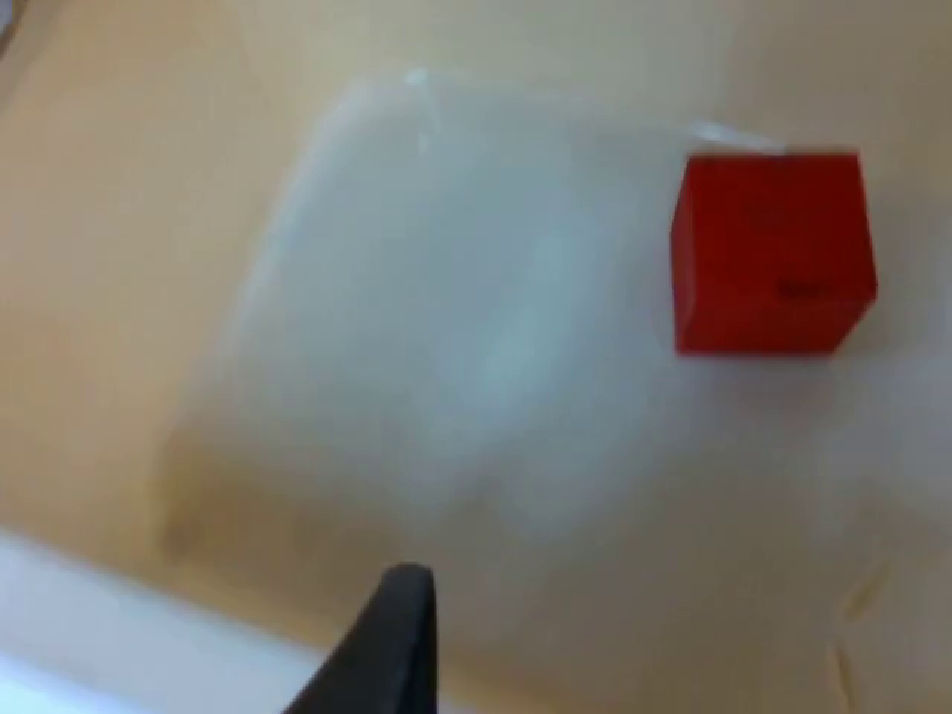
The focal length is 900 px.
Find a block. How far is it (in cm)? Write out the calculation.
Pixel: (772, 253)
Opposite edges: (774, 155), (774, 354)
Span in the image = 354 - 155 = 199 px
Physical span ≈ 6.0 cm
Distance = focal length · physical span / span in the image = 900 · 6.0 / 199 = 27.1 cm
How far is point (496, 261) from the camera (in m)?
0.311
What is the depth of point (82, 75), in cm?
23.5
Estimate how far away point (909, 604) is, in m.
0.260
